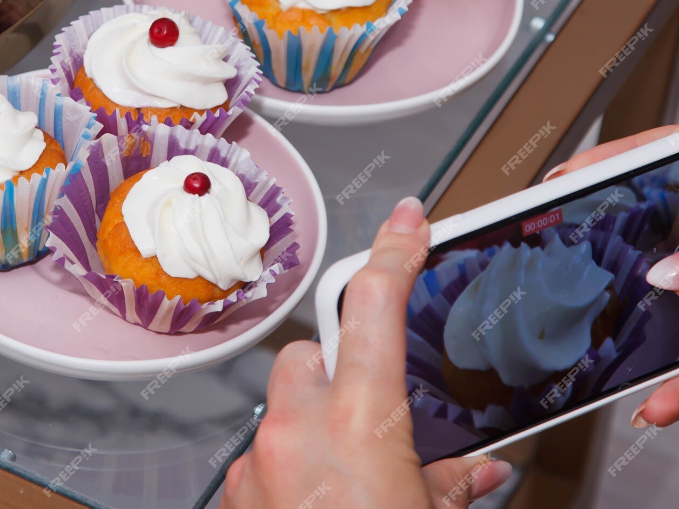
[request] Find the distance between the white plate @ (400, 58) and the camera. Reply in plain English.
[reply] The white plate @ (400, 58) appears at a camera distance of 69.7 cm.
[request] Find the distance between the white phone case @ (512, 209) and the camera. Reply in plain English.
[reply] The white phone case @ (512, 209) appears at a camera distance of 53.9 cm.
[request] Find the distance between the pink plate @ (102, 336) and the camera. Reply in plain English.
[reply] The pink plate @ (102, 336) appears at a camera distance of 57.9 cm.
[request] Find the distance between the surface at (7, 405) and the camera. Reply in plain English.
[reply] The surface at (7, 405) appears at a camera distance of 56.1 cm.
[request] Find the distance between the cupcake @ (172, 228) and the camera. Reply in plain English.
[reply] The cupcake @ (172, 228) appears at a camera distance of 57.8 cm.
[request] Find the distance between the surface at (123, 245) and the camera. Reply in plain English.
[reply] The surface at (123, 245) appears at a camera distance of 58.2 cm.
